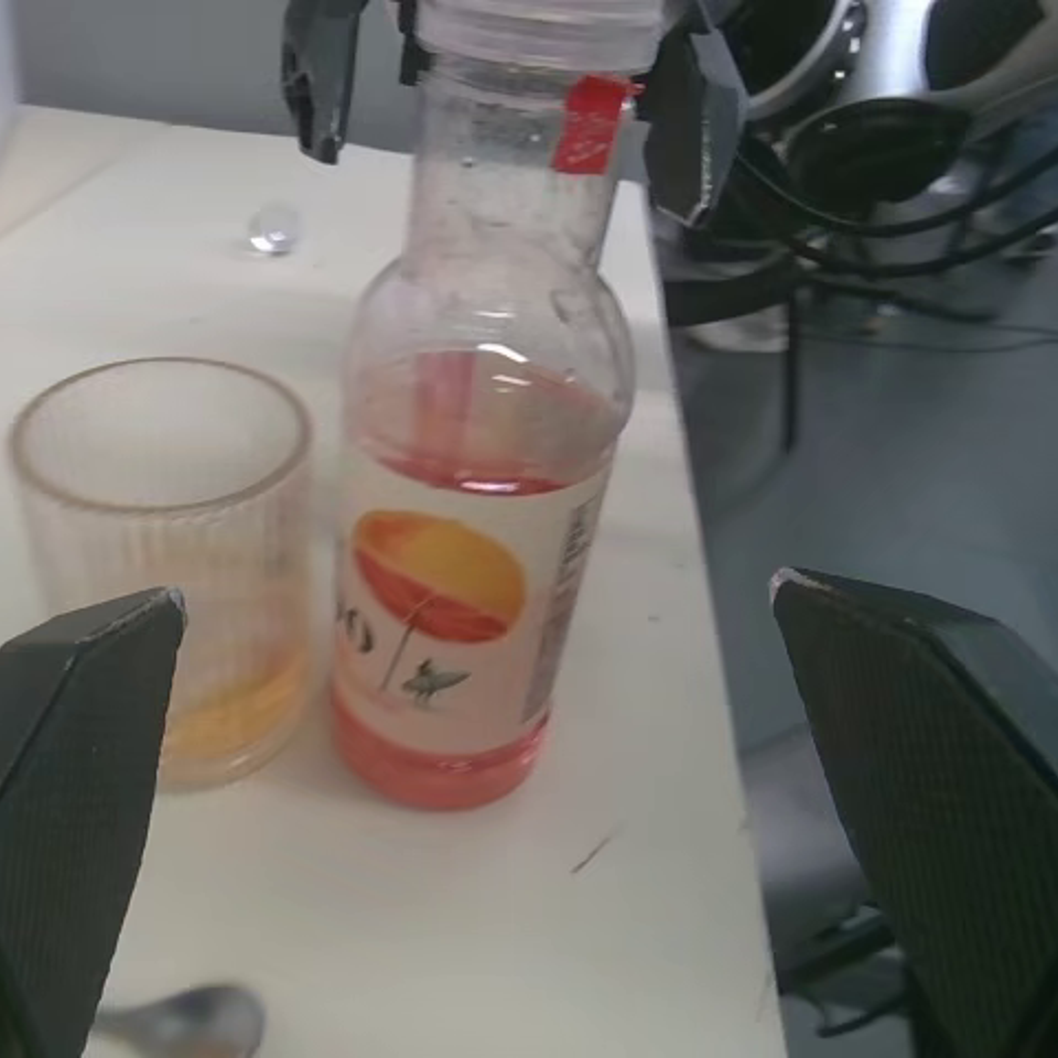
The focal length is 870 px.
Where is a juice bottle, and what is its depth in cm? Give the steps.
Location: (486, 375)
Edges: (345, 392), (629, 410)
Apparent size = √((629 - 345)² + (410 - 392)²) = 285 px
Actual size ≈ 6.1 cm
Depth = focal length · actual size / apparent size = 870 · 6.1 / 285 = 18.6 cm
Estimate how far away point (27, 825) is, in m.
0.063
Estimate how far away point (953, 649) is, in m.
0.072
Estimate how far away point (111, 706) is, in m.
0.079
